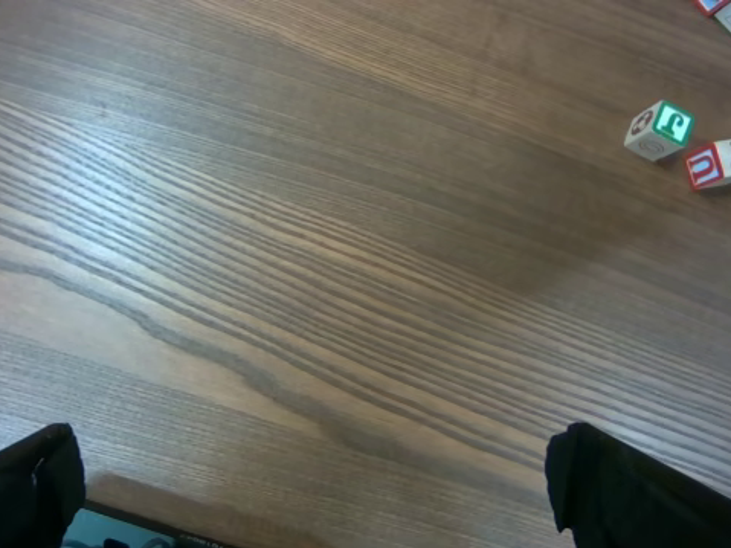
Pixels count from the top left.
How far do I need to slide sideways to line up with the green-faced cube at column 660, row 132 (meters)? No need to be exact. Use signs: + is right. +0.26
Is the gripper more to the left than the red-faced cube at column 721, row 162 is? Yes.
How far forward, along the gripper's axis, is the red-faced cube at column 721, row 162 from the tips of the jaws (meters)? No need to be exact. 0.30
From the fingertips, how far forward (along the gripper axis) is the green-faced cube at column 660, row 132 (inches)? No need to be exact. 12
